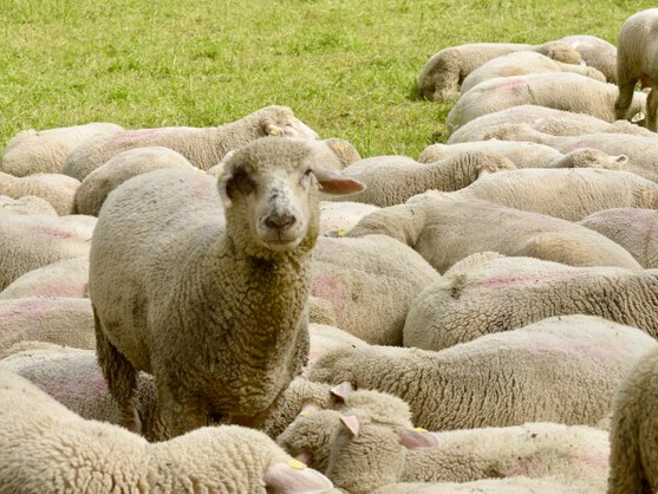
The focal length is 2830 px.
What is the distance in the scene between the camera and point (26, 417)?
25.2 feet

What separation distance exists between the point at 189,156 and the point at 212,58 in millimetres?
10038

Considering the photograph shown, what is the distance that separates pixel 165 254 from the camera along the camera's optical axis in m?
10.5

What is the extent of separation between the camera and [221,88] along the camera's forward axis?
2843 centimetres

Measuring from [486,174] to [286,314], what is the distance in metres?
7.97

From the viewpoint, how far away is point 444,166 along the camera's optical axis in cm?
1836

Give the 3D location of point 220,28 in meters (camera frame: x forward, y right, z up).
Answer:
(34.50, -1.32, 2.65)

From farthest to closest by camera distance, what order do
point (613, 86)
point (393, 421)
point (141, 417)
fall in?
point (613, 86) → point (141, 417) → point (393, 421)

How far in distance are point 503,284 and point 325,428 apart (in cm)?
329

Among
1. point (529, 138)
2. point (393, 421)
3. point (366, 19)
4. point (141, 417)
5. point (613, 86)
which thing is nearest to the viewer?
point (393, 421)

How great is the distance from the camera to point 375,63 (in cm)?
3142

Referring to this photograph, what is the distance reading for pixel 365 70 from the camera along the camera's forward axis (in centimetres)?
3056

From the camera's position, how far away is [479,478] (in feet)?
30.5

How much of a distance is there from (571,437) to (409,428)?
0.76 meters

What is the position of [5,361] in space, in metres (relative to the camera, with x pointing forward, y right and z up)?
(11.40, -1.30, -0.46)

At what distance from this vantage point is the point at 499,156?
1821cm

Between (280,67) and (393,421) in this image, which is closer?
(393,421)

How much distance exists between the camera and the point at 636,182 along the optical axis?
56.4 feet

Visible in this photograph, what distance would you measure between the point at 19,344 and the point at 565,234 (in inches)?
137

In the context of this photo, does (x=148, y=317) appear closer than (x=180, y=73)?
Yes

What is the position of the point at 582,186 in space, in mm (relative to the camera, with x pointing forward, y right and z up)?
(17067, 1530, 366)

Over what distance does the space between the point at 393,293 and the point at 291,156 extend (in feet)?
14.6
